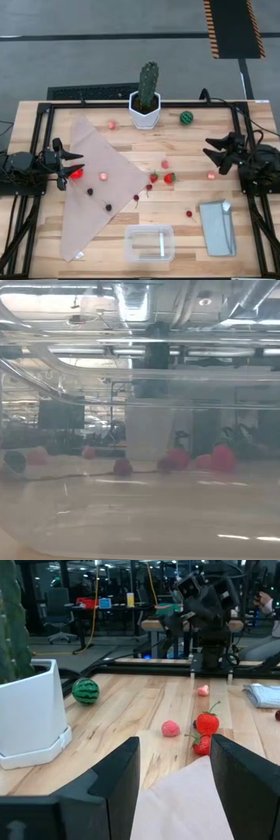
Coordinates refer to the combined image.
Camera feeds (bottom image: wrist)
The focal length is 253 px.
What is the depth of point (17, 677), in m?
0.367
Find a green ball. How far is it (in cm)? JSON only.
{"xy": [85, 690], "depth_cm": 57.1}
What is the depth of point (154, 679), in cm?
74.8
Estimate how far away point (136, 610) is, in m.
3.440
